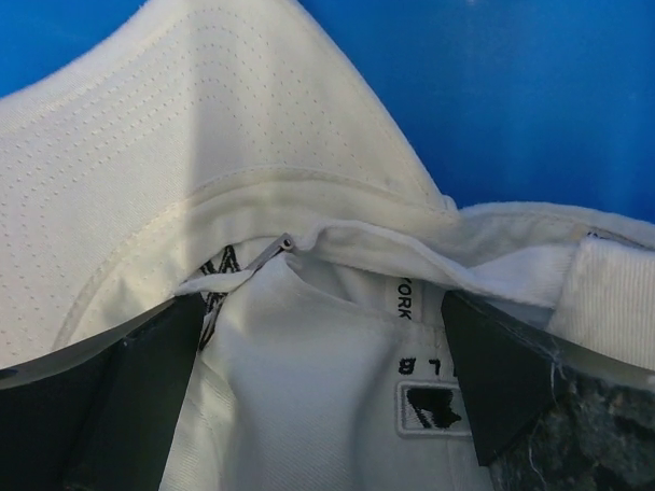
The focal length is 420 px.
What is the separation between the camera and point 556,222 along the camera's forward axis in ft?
0.409

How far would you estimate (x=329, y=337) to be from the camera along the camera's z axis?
126 millimetres

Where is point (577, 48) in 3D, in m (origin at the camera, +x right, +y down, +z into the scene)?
(0.079, -0.062, 0.133)

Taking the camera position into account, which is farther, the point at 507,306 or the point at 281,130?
the point at 281,130

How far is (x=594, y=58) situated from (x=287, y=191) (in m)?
0.106

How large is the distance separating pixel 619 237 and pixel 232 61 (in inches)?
5.35

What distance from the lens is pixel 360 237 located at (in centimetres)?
12.9

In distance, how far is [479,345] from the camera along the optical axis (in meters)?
0.115

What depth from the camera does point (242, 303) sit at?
0.429 ft

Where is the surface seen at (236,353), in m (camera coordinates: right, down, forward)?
(-0.028, 0.033, 0.128)

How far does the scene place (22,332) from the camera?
0.154 meters

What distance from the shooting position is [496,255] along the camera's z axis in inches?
5.13

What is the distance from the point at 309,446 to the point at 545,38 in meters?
0.145

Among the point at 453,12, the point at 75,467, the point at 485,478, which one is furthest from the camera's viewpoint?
the point at 453,12

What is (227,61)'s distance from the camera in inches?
5.77

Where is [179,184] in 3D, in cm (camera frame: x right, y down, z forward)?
(-5.3, -2.2, 14.9)

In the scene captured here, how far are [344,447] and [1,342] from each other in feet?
0.435

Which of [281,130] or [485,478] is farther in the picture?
[281,130]

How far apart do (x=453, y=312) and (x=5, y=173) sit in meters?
0.171

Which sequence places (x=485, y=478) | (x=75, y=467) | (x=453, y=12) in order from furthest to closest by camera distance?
(x=453, y=12) > (x=485, y=478) > (x=75, y=467)

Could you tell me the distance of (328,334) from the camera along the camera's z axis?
12.6cm

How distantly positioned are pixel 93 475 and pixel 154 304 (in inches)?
2.90

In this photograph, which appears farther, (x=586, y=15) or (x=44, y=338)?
(x=44, y=338)
